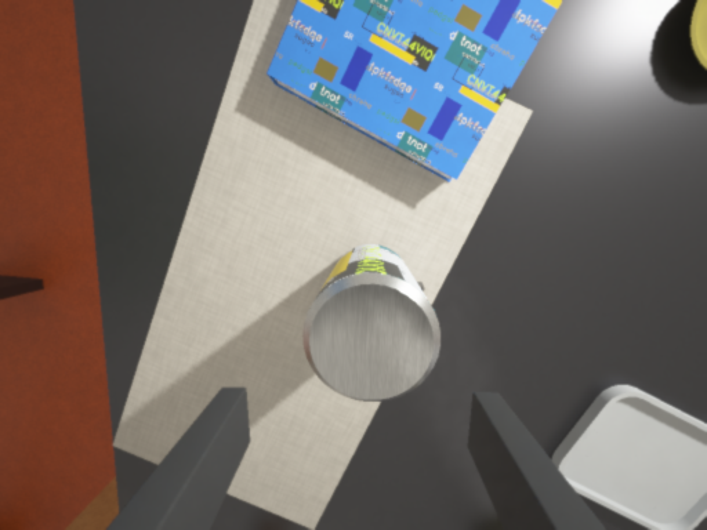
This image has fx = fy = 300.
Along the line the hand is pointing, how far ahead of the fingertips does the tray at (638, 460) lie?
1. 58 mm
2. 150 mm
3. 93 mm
2
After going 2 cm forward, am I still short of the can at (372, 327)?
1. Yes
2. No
1
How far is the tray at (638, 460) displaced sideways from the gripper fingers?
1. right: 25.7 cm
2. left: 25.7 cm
1
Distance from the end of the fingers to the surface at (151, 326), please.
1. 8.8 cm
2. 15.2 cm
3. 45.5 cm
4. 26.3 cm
4
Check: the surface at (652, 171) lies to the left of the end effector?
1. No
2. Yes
1
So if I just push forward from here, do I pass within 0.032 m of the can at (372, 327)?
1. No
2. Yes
2
